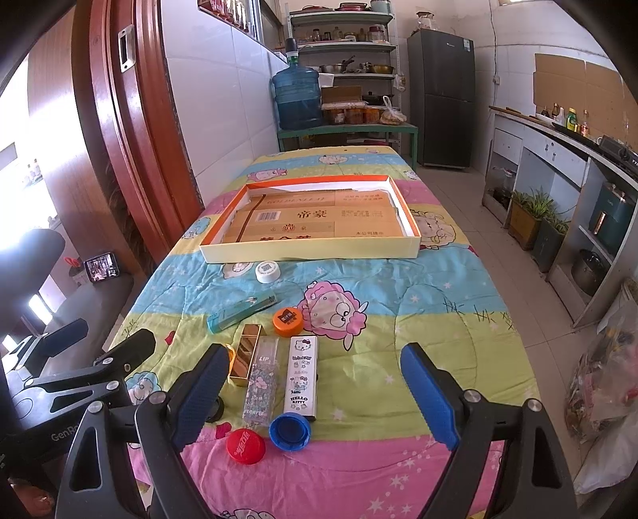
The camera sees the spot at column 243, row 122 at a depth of 71cm.
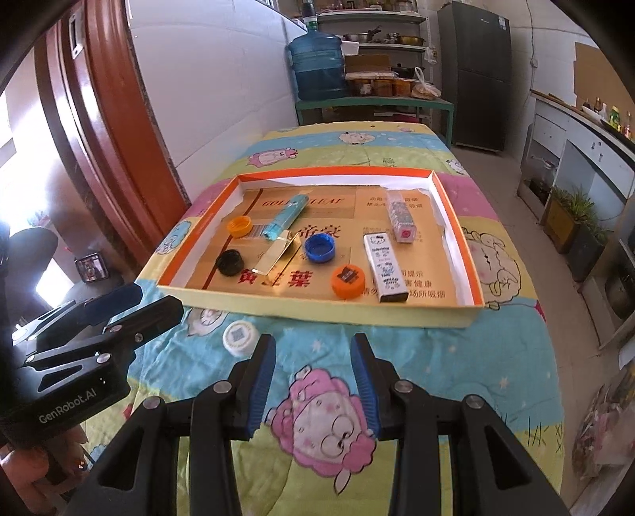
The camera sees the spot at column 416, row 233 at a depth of 25cm.
